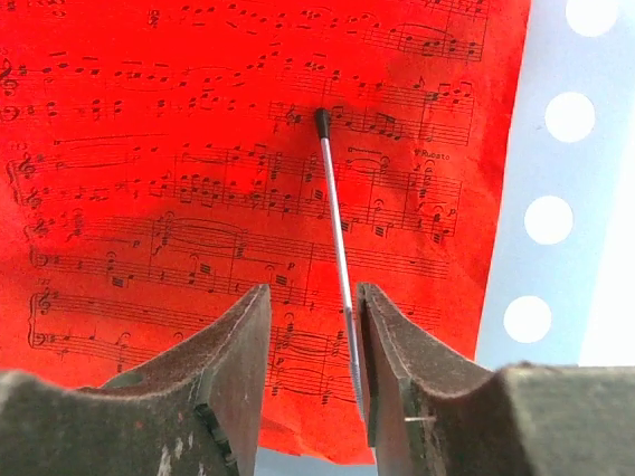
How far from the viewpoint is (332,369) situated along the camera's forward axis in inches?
7.27

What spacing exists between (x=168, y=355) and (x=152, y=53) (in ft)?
0.47

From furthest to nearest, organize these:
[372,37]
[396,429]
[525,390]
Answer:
[372,37], [396,429], [525,390]

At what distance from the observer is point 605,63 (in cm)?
18.0

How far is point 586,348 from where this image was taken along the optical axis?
0.616 feet

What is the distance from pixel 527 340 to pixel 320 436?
9.9 cm

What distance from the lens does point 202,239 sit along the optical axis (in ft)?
0.61

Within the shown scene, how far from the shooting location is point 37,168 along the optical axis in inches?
7.33

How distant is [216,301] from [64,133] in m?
0.09

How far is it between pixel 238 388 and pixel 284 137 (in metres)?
0.11

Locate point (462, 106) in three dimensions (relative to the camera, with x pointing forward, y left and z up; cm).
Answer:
(17.8, -6.0, 5.4)

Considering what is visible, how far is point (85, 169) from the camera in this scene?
18.6 cm

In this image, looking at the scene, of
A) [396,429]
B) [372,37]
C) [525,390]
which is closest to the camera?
[525,390]

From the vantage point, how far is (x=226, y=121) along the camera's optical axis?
0.18 m

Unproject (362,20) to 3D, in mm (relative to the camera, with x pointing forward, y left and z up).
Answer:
(178, -19, 89)

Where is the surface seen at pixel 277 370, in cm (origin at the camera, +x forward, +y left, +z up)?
(18.6, 1.7, -5.6)

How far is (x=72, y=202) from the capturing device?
7.35 inches

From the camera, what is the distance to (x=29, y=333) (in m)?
0.19

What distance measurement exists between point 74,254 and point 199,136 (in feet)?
0.24

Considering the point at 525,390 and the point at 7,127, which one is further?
the point at 7,127

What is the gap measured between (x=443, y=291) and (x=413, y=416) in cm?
13.0

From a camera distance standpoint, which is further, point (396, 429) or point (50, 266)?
point (50, 266)

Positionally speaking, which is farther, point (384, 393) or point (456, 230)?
point (456, 230)
